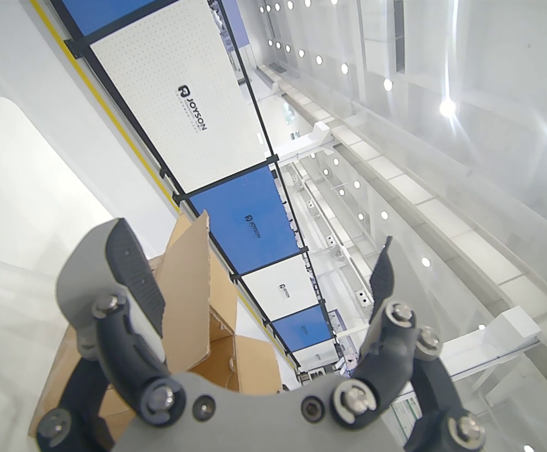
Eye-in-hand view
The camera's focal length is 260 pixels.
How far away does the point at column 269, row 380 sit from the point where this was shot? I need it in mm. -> 613 millimetres
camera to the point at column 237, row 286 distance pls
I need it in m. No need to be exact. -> 4.06 metres
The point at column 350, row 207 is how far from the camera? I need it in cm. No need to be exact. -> 785 centimetres
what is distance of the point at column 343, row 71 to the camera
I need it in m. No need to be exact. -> 6.05 metres
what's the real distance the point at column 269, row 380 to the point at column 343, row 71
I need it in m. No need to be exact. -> 6.94 metres
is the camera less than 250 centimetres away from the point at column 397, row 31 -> no
